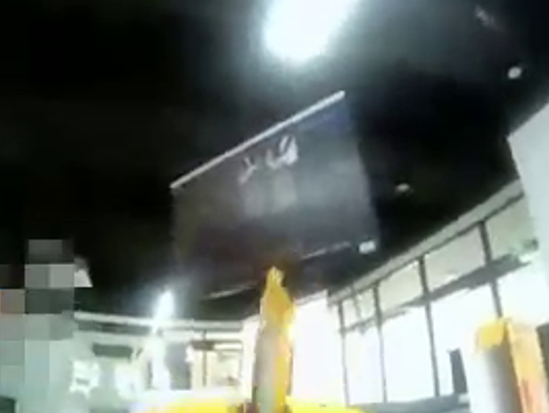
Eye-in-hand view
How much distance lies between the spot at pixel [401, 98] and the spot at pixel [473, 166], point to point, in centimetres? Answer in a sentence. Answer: The spot at pixel [473, 166] lies at a distance from the spot at pixel [401, 98] of about 106.5 centimetres.
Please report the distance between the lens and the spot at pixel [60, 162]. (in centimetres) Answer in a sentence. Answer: Relative to the camera, the spot at pixel [60, 162] sits at a depth of 285.5 centimetres.
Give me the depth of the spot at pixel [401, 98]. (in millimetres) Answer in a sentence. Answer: Relative to the camera, the spot at pixel [401, 98] sits at a depth of 2735 millimetres.
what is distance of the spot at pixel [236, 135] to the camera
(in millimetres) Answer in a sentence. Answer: The z-distance from the camera to the spot at pixel [236, 135] is 2840 millimetres.
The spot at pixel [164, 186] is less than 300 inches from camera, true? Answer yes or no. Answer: yes
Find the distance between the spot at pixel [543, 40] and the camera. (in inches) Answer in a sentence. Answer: In camera coordinates, the spot at pixel [543, 40] has a depth of 90.6 inches.
